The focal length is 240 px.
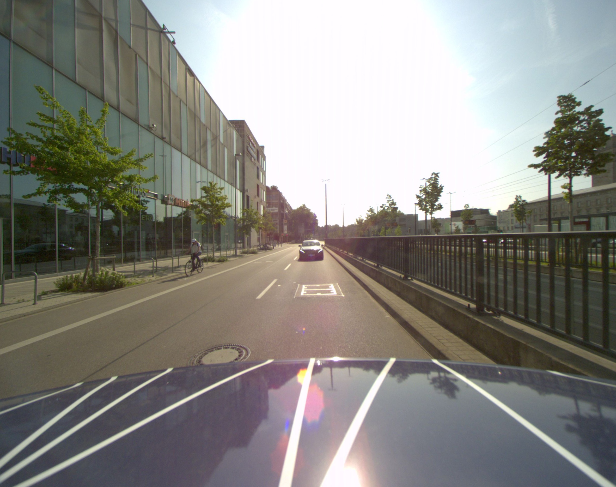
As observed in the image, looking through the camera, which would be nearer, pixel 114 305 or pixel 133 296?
pixel 114 305

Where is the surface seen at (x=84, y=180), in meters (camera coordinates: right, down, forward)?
(-6.99, -1.95, 7.57)

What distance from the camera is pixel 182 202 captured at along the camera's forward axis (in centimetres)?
2008

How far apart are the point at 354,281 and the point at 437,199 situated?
12581 mm

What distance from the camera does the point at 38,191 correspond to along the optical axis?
820 cm

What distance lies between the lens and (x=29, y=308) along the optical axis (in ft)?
21.5

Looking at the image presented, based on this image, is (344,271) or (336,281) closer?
(336,281)

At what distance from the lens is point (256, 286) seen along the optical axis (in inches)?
347

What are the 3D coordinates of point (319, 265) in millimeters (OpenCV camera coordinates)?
(710, 1340, 14414)

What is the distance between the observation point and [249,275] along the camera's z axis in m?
11.5

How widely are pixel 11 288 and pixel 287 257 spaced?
15951mm

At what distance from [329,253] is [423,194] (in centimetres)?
1020

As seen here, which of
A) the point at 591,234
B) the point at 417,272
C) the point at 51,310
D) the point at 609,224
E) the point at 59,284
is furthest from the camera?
the point at 591,234

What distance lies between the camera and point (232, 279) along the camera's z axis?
10.7 meters

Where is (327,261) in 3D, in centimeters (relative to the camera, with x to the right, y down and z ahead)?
(140, 126, 1682)

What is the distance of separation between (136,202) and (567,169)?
54.5ft

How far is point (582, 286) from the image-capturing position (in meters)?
6.60

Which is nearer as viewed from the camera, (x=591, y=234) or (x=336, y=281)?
(x=336, y=281)

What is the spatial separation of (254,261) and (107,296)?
37.7ft

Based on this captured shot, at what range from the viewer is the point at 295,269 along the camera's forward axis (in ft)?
44.1

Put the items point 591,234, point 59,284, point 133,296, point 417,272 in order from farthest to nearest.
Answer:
point 591,234 → point 59,284 → point 133,296 → point 417,272

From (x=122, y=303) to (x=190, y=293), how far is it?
1.75 metres

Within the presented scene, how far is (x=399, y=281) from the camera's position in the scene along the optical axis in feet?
19.4
